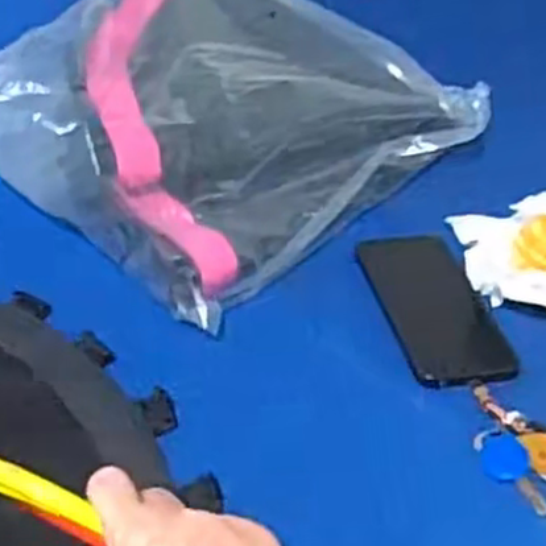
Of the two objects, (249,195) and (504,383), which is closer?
(504,383)

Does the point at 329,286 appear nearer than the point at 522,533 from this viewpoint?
No

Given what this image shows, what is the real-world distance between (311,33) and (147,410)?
47.1cm

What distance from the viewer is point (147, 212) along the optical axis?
74.8cm

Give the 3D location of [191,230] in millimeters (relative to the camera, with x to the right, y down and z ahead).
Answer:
(-64, -34, 748)

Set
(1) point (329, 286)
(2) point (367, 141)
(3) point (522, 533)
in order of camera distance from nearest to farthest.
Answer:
(3) point (522, 533)
(1) point (329, 286)
(2) point (367, 141)

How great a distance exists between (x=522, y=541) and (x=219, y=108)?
1.385 ft

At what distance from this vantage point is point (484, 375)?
2.314 ft

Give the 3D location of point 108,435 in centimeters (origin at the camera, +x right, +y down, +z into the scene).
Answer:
(-10.9, 10.8, 63.6)

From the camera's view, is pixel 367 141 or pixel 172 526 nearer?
pixel 172 526

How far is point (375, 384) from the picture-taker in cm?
69.4

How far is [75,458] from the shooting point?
2.046 feet

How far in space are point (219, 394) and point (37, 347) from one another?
0.454 ft

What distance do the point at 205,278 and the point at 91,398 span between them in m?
0.12

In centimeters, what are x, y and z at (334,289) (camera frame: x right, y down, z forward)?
(4.8, 1.3, 75.3)

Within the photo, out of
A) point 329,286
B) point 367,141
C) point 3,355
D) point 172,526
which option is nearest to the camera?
point 172,526

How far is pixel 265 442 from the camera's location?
649 millimetres

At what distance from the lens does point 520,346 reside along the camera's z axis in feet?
2.38

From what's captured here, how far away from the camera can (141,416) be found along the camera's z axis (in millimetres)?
650

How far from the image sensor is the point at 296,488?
626 millimetres

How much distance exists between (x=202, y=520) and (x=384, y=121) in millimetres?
486

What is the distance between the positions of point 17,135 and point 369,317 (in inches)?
14.33

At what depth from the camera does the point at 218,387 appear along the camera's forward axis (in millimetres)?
679
